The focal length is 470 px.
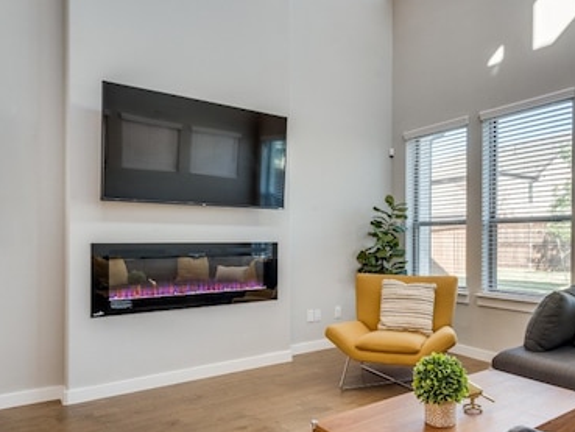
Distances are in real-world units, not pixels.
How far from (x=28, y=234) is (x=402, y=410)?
3036mm

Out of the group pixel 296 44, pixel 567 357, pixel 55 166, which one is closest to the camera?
pixel 567 357

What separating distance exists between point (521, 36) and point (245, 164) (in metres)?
2.74

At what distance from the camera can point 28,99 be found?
150 inches

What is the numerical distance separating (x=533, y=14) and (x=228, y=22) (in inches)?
107

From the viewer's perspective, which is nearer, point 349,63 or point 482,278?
point 482,278

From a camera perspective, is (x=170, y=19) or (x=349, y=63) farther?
(x=349, y=63)

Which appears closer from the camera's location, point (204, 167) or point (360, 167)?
point (204, 167)

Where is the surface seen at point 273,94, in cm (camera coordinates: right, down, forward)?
(-10, -115, 458)

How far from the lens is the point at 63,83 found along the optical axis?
12.8 ft

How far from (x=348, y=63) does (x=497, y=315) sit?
3138mm

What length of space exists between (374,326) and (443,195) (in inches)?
67.3

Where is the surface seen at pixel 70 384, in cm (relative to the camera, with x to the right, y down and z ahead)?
(-155, 124, 363)

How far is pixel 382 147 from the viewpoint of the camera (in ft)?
17.8

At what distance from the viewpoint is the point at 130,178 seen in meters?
3.82

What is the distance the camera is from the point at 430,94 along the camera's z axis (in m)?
4.98

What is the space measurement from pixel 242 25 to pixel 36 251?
8.38 ft

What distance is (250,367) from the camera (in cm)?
430

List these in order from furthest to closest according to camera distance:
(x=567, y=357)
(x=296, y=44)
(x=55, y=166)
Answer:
1. (x=296, y=44)
2. (x=55, y=166)
3. (x=567, y=357)

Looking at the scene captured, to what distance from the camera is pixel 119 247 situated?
383cm

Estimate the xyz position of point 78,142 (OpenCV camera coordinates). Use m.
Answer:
(-1.51, -0.53, 3.78)

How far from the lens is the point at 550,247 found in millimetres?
3723

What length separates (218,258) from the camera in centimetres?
424
